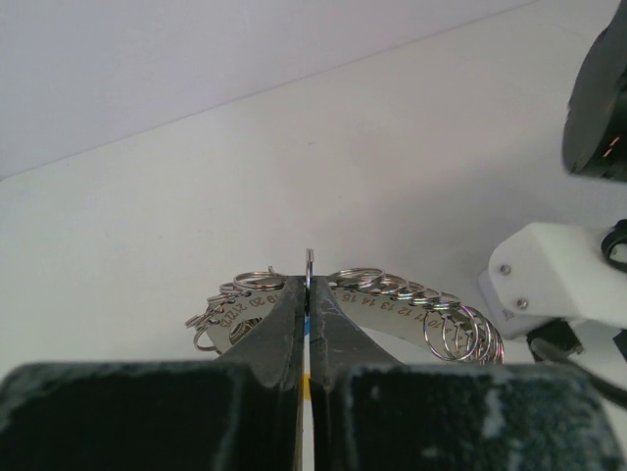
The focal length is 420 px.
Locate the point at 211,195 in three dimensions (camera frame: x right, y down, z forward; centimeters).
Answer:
(-12.3, -4.8, 50.8)

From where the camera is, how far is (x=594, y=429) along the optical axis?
0.030 metres

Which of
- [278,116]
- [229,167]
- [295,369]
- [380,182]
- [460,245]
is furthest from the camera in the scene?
[278,116]

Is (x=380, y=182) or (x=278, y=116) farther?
(x=278, y=116)

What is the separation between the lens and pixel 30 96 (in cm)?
56.7

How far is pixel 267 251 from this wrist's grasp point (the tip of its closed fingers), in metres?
0.283

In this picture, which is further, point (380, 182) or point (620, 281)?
point (380, 182)

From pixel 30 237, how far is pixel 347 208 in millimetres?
391

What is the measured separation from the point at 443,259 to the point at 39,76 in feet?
1.834

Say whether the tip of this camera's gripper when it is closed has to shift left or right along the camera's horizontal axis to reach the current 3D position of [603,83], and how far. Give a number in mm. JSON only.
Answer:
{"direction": "right", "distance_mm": 100}

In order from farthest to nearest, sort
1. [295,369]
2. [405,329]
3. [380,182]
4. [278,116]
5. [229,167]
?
1. [278,116]
2. [229,167]
3. [380,182]
4. [405,329]
5. [295,369]

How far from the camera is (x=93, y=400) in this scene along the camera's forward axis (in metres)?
0.032

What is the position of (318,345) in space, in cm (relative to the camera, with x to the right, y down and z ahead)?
(0.1, 2.3, 8.8)

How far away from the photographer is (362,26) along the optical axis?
25.38 inches

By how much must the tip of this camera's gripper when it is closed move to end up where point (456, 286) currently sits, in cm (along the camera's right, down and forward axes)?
(12.4, 2.5, 21.2)

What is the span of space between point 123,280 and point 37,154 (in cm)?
32.2

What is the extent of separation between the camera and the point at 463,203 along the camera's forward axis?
0.424 metres

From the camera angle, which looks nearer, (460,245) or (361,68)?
(460,245)

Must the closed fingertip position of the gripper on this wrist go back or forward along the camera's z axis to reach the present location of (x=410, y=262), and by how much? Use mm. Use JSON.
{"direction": "forward", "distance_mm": 238}

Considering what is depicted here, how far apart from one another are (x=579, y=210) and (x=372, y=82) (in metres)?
0.341

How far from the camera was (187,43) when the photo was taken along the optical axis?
1.917 ft

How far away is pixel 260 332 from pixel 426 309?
0.091 meters

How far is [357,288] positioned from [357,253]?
25.0cm

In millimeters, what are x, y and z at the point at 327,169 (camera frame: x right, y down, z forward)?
(17, -78, 502)

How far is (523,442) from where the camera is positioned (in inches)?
1.18

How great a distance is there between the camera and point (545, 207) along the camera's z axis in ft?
1.314

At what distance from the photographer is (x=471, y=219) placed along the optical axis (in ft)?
1.342
